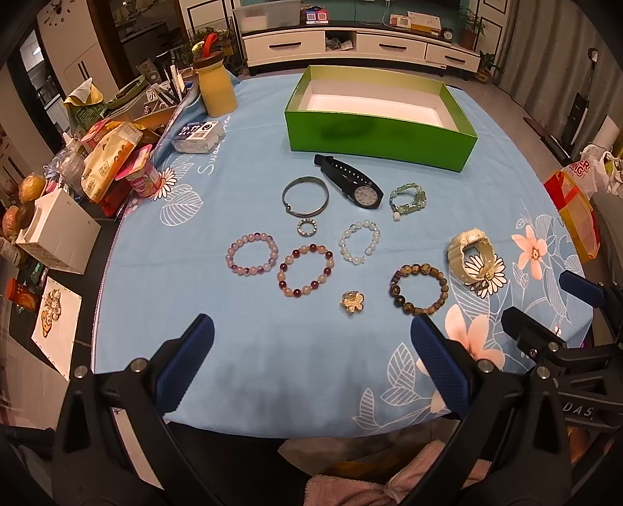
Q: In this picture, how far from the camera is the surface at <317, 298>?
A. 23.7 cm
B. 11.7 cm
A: A. 23.7 cm
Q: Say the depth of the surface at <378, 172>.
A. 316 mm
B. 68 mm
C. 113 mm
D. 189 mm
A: A. 316 mm
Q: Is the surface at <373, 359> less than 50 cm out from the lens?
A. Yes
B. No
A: A. Yes
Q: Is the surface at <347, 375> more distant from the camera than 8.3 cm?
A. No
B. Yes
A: B. Yes
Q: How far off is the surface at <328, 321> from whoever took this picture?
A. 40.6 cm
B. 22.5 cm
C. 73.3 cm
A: B. 22.5 cm
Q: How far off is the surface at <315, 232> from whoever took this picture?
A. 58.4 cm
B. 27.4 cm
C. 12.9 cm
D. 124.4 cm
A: B. 27.4 cm
